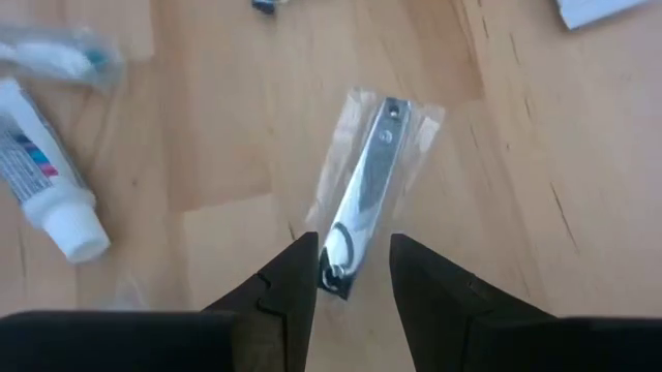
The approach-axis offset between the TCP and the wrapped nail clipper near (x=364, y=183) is 2.0 centimeters.
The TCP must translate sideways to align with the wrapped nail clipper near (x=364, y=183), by 0.3 centimeters right.
